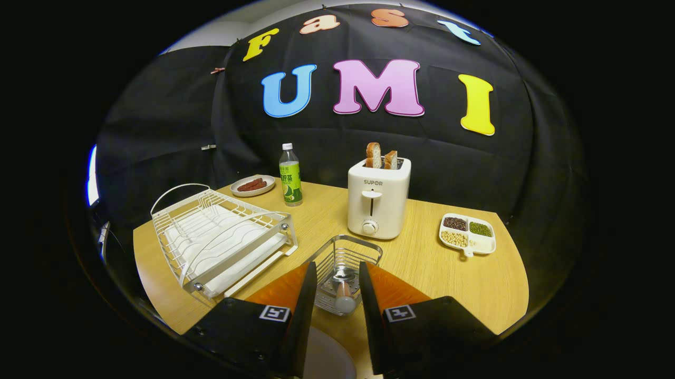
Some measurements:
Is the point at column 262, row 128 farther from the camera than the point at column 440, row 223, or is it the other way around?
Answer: point at column 262, row 128
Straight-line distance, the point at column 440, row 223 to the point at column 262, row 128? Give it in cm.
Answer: 88.2
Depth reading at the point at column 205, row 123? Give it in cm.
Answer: 72.4
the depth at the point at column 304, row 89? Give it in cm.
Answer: 59.1
